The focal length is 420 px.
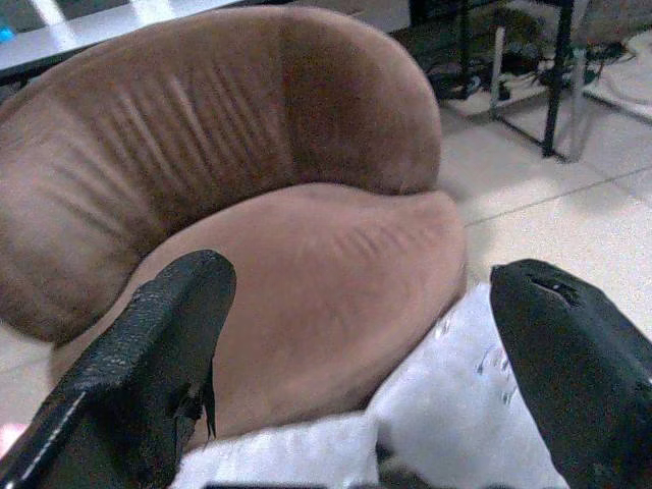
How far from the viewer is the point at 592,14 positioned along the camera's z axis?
1075 millimetres

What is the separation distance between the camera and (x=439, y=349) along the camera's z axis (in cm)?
56.4

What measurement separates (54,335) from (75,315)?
46mm

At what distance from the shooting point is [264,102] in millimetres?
842

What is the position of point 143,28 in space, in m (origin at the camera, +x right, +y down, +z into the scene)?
(-0.376, -0.447, 0.850)

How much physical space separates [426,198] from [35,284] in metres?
0.684

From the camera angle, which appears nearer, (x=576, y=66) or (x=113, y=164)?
(x=113, y=164)

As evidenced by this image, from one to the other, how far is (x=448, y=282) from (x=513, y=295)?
56.2cm

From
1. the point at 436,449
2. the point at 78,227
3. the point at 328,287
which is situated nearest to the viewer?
the point at 436,449

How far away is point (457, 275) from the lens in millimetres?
648

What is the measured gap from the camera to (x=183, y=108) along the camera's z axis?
82.6cm

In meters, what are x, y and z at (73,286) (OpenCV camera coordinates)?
(-0.426, 0.071, 0.700)

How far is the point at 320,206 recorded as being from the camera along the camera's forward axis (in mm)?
826

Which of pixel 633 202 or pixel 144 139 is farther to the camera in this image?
pixel 633 202

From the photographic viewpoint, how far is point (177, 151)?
83.6cm

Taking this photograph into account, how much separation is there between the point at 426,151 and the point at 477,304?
298mm

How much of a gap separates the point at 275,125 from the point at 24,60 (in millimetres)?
600

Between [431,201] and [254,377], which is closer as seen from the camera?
[254,377]

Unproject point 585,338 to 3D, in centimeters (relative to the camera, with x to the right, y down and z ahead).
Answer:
(4.4, 1.6, 6.9)

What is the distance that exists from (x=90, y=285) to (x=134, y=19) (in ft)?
2.349

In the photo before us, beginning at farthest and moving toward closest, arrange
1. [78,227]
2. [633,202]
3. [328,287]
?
[633,202] > [78,227] > [328,287]

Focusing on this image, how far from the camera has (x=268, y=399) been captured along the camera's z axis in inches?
21.23

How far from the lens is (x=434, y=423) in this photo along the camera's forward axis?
0.515 meters
